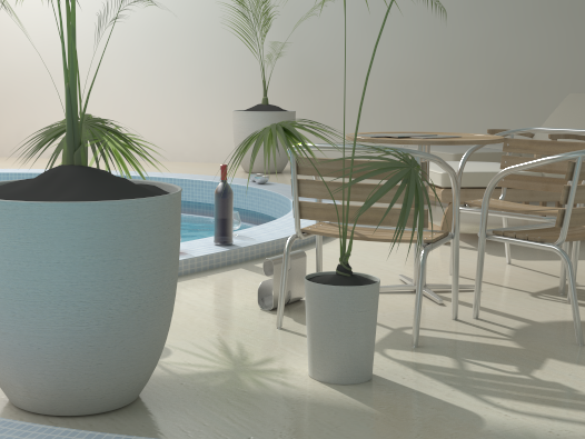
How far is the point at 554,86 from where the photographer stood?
34.8 ft

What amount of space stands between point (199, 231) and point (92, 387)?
521cm

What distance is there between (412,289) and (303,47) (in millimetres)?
6806

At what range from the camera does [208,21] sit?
11.2m

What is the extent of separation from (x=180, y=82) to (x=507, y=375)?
8.49 meters

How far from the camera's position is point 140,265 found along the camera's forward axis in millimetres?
2730

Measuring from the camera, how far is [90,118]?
355cm

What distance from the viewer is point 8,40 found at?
11.7 m

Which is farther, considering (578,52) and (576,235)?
(578,52)

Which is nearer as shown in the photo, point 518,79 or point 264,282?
point 264,282

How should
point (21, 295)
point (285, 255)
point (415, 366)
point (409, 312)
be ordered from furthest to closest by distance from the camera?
1. point (409, 312)
2. point (285, 255)
3. point (415, 366)
4. point (21, 295)

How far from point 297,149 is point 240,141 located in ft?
21.8

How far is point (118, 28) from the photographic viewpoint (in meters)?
11.4

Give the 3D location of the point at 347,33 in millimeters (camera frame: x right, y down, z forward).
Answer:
(601, -2047, 10918)

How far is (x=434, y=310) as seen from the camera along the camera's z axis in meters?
4.28

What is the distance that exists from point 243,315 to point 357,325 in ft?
3.32

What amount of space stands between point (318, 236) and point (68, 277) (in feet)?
5.93

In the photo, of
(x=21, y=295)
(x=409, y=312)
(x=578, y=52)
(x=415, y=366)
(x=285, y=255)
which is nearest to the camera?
(x=21, y=295)

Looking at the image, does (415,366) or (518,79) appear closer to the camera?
(415,366)

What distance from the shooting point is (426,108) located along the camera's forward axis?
10.9 metres

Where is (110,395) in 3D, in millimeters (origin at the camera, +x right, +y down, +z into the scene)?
(-522, 505, 2816)

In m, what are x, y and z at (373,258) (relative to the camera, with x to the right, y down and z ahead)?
(0.44, 0.21, 5.48)

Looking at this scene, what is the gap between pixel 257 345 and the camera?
3657 mm
